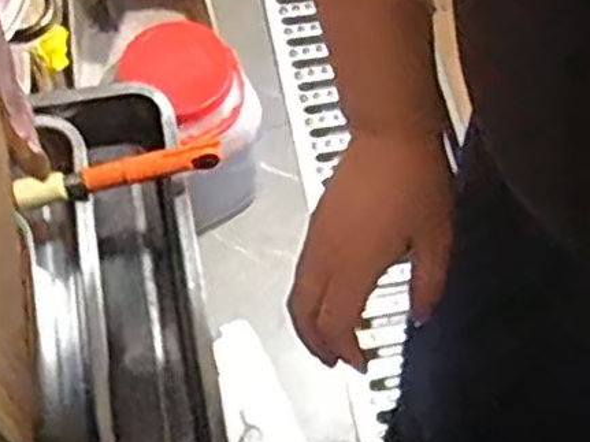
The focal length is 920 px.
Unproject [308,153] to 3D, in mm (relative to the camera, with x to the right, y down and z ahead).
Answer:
(23, -112, 1540)

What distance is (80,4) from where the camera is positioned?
1515mm

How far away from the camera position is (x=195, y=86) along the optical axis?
1.175m

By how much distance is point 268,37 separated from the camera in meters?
1.613

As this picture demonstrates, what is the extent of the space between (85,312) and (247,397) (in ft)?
1.794

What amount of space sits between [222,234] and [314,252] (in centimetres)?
89.2

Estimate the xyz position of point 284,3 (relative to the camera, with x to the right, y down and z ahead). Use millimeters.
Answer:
(-20, -393, 1653)

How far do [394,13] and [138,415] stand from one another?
0.456 meters

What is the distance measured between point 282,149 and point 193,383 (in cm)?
78.9

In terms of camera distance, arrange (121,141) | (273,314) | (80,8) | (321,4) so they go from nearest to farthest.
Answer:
(321,4), (121,141), (273,314), (80,8)

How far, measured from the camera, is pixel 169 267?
82.4 cm

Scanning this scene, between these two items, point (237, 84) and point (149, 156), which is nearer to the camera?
point (149, 156)

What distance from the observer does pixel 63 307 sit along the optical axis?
801 mm

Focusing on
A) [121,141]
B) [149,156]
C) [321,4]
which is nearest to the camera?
[321,4]

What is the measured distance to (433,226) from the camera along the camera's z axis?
49.3 centimetres

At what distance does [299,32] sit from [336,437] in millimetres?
706

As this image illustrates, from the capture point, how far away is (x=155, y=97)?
84.6cm

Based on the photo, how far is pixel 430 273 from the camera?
501mm

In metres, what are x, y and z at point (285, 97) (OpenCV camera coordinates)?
(-0.016, -0.209, 1.559)

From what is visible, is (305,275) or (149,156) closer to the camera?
(305,275)

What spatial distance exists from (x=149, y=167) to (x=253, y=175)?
630 millimetres

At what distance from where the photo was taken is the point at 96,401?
2.539 ft

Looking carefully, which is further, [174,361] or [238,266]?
[238,266]
